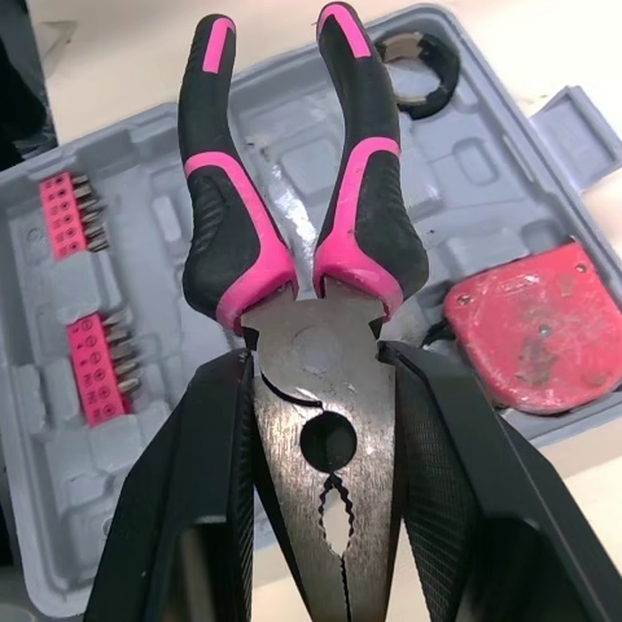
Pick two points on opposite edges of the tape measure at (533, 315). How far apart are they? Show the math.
True size ≈ 5.8 cm
Endpoints: (508, 263), (579, 406)
Size in pixels = √((579 - 508)² + (406 - 263)²) = 160 px
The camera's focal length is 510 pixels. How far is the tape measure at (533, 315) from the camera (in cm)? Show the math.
Distance = focal length × true size / size in pixels = 510 × 5.8 / 160 = 18.5 cm
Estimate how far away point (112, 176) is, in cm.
25.8
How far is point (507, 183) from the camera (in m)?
0.214
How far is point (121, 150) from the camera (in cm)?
25.1
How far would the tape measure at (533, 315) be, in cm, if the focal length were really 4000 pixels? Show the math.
Distance = focal length × true size / size in pixels = 4000 × 5.8 / 160 = 145.0 cm
